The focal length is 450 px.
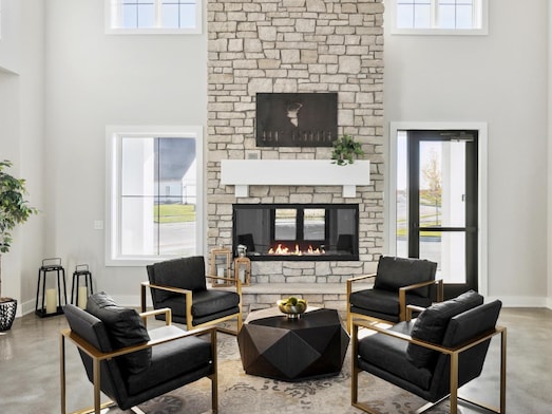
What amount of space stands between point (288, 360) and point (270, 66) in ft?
12.6

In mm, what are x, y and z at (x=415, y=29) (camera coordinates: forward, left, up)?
(5877, -1866, 2379)

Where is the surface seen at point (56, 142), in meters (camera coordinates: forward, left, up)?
(6.12, 2.92, 0.87)

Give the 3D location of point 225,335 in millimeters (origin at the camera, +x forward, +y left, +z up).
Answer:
(4765, 534, -1363)

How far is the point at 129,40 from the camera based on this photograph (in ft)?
19.9

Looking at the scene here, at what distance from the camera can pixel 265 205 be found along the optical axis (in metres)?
5.89

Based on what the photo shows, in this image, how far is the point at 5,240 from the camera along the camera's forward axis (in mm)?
5061

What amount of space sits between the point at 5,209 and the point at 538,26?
6.94m

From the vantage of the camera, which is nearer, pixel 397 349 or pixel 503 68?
pixel 397 349

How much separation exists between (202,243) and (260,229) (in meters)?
0.85

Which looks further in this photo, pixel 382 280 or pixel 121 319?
pixel 382 280

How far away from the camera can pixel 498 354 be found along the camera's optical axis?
4098 mm

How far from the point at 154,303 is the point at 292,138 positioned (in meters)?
2.67

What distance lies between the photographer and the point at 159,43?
238 inches

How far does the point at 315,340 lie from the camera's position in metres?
3.50

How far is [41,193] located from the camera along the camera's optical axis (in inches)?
239

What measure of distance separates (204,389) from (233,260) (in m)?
2.54

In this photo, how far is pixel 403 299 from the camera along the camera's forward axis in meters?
4.21

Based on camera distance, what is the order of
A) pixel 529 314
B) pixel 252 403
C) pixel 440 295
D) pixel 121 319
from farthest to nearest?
1. pixel 529 314
2. pixel 440 295
3. pixel 252 403
4. pixel 121 319

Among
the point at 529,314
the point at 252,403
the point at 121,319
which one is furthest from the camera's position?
the point at 529,314

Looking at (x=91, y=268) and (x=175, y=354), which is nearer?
(x=175, y=354)

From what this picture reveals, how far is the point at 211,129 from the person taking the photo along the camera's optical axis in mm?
5846

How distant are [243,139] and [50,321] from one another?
10.5ft
